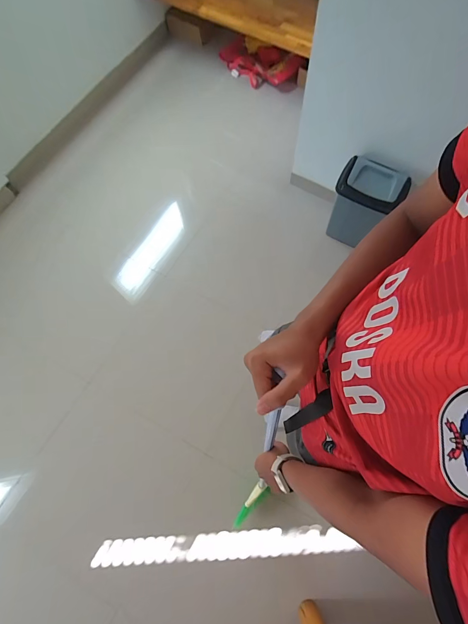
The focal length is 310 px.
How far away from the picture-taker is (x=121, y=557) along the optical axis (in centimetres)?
113.5

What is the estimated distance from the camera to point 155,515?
3.892 ft

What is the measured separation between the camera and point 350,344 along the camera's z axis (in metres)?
0.32

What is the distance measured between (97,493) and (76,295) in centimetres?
139.5

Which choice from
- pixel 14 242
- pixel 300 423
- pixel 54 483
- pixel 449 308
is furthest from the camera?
pixel 14 242

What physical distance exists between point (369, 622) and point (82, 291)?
232.6 centimetres

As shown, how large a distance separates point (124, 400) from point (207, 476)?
47.1 centimetres

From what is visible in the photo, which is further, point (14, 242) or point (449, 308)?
point (14, 242)

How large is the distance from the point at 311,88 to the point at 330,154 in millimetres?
323

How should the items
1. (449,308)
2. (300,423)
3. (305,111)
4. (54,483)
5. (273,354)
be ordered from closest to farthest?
1. (449,308)
2. (273,354)
3. (300,423)
4. (54,483)
5. (305,111)

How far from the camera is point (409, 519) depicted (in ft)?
0.85

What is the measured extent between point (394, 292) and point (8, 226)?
227.3cm

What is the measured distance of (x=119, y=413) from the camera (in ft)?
4.37

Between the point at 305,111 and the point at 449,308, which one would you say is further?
the point at 305,111

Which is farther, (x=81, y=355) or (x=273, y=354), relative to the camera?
(x=81, y=355)

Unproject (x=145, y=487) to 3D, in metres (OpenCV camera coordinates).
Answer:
(-0.346, 0.697, 1.220)

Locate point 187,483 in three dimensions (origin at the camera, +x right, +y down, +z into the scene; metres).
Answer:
(-0.182, 0.695, 1.234)

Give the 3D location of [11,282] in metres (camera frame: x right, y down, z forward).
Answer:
(-1.324, -0.165, 1.992)

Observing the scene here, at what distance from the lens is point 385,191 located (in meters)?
1.22

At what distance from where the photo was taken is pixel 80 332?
4.475 feet

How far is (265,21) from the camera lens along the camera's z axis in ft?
5.36

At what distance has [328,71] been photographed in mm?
1275

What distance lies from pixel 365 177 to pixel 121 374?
130.4 centimetres
